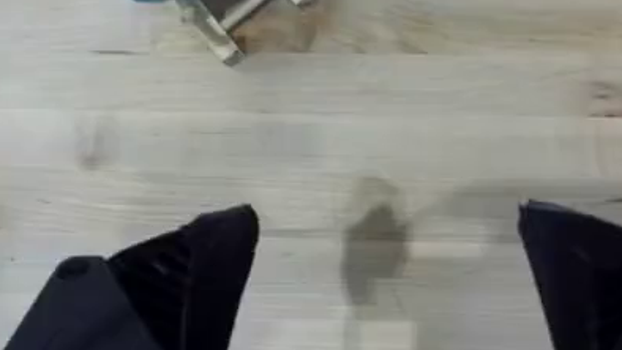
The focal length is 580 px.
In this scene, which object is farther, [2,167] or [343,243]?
[2,167]

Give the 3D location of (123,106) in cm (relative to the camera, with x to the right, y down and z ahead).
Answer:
(-13.8, -5.1, 45.3)

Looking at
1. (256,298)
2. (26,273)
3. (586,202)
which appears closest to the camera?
(586,202)

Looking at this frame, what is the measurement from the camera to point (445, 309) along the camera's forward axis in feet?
1.293

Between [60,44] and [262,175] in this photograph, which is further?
[60,44]

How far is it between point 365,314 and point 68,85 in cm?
28.1

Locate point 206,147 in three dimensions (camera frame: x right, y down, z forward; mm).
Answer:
(-76, -20, 438)

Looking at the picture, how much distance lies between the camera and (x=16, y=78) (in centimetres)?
47.1

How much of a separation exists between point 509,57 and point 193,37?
235 mm

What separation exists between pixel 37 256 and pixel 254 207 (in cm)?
16.5

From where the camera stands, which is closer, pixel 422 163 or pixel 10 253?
pixel 422 163

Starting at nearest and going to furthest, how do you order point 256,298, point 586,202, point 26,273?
point 586,202 < point 256,298 < point 26,273

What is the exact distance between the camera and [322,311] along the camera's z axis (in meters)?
0.410

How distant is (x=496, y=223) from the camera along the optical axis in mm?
394

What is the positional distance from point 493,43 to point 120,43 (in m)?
0.279

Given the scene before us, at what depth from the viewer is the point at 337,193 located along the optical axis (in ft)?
1.368

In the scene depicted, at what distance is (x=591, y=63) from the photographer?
1.290 feet

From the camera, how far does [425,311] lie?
1.302ft

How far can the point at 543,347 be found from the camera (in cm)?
38.0

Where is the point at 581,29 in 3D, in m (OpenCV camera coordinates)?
(0.195, -0.106, 0.397)

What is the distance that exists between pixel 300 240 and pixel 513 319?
0.159m

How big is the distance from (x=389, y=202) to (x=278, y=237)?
0.273 feet

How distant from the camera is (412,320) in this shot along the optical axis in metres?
0.398
